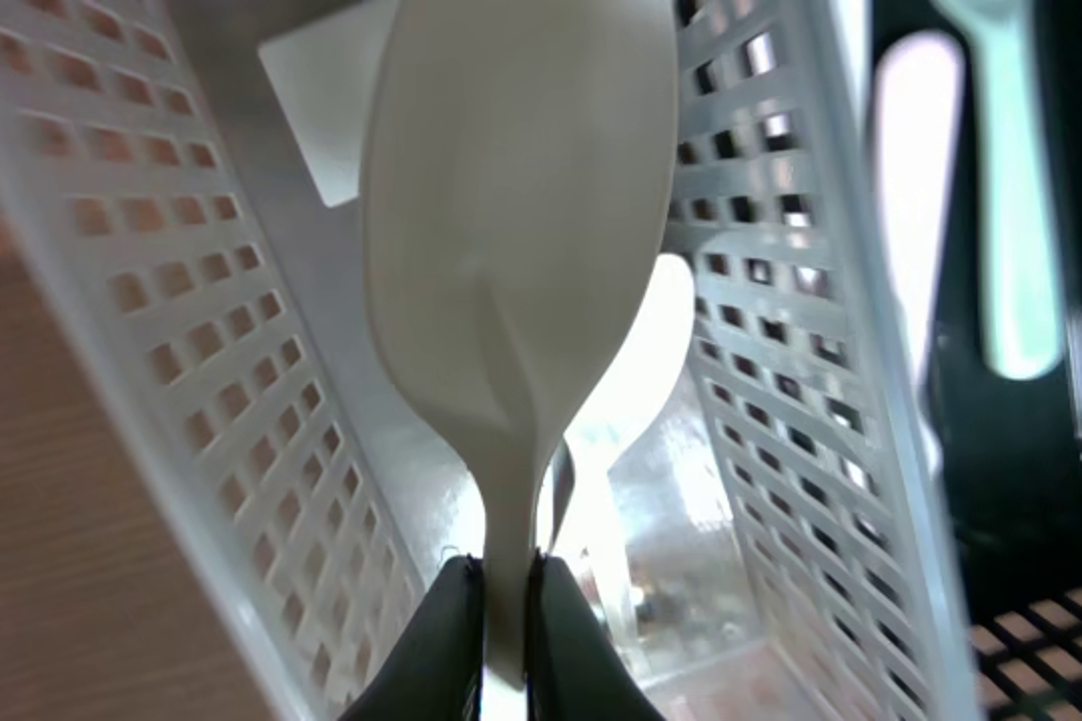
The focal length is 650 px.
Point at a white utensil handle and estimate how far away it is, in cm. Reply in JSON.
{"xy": [1022, 339], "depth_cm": 19.3}
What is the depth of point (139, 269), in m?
0.116
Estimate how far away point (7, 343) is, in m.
0.186
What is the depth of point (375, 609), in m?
0.166
